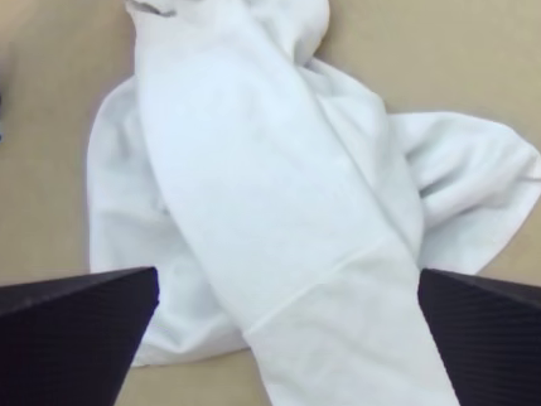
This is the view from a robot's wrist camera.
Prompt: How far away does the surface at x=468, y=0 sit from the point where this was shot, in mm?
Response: Roughly 303 millimetres.

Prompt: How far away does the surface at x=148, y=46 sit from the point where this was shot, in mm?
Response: Roughly 293 millimetres.

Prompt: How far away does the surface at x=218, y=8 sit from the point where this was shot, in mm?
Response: Roughly 289 millimetres.

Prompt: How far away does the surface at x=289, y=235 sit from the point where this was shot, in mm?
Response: Roughly 234 millimetres.

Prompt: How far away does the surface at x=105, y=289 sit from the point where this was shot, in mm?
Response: Roughly 84 millimetres.

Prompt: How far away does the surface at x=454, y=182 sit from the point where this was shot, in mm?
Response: Roughly 256 millimetres.

